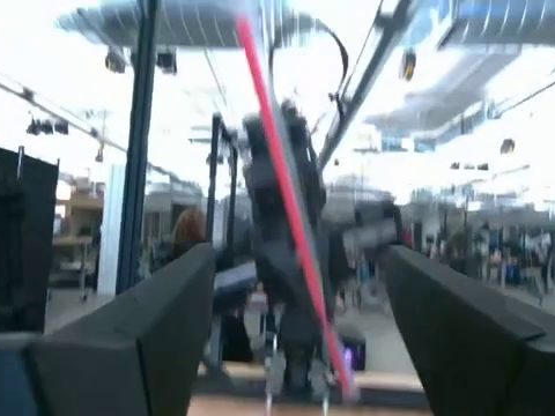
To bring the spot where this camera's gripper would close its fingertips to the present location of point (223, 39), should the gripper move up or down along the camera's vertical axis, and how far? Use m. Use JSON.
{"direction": "up", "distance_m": 1.214}

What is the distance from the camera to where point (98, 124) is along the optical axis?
14.373 feet

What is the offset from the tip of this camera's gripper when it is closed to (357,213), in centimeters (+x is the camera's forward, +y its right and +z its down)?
(20.1, 6.0, -1.4)

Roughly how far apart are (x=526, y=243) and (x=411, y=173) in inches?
67.68

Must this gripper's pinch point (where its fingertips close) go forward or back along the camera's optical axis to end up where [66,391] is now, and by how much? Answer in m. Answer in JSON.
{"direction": "back", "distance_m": 0.070}

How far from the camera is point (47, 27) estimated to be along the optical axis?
2.69 meters

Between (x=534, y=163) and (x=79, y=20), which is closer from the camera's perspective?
(x=79, y=20)

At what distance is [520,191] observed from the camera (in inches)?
195.78

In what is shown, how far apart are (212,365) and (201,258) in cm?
79.7

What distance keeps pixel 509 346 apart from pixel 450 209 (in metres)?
5.46

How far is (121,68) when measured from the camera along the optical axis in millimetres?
3277

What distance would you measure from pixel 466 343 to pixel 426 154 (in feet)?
17.75

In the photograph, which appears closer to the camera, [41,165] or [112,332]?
[112,332]

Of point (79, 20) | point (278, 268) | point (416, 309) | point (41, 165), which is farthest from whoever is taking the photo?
point (41, 165)

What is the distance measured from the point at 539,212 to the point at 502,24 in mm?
3313

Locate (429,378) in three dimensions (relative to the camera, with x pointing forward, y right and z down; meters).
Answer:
(0.083, 0.033, 0.038)

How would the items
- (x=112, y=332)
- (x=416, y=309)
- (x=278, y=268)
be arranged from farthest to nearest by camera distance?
(x=278, y=268), (x=416, y=309), (x=112, y=332)

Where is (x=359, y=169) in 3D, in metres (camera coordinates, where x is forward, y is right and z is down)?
(5.096, 1.094, -0.524)

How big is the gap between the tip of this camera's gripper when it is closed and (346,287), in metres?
0.20

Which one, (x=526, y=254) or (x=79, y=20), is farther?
(x=526, y=254)

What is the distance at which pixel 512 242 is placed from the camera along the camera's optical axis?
496.3 cm

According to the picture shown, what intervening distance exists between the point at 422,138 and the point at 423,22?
9.374 feet

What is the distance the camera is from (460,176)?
16.509 feet

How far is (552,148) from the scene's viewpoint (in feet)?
16.21

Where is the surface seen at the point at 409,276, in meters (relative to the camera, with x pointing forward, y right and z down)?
(0.091, 0.032, 0.017)

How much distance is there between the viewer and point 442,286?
80 millimetres

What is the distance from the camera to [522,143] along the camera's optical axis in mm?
4997
